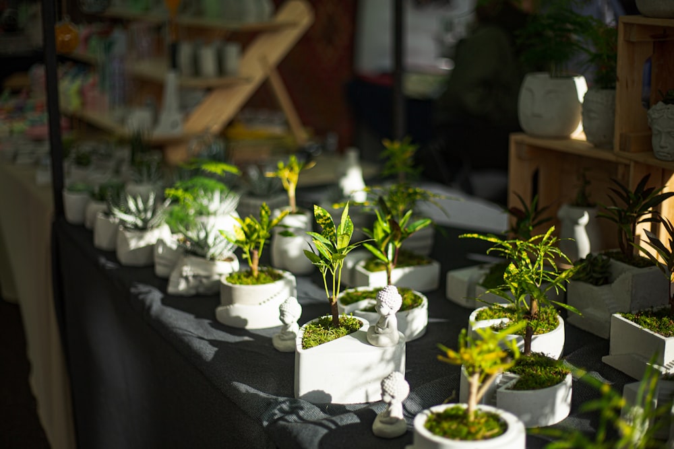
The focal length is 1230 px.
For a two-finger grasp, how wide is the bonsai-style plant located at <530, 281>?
Maybe 0.13 m.
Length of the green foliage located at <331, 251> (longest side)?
I'd say 0.13 m.
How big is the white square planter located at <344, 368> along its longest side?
It comes to about 0.12 m.
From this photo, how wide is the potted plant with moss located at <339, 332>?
About 0.11 m across.
